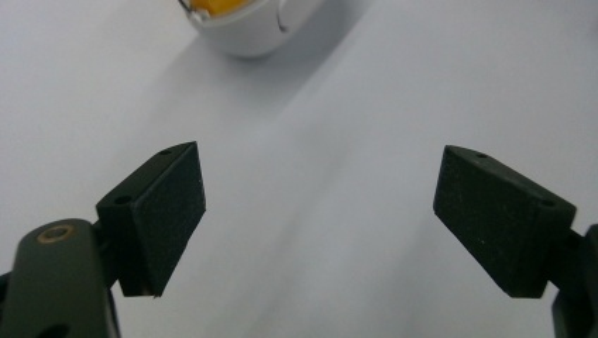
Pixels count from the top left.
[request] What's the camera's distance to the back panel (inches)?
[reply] Not in frame
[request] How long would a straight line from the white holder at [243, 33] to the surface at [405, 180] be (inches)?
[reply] 5.3
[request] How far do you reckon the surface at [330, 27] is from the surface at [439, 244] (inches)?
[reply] 6.8
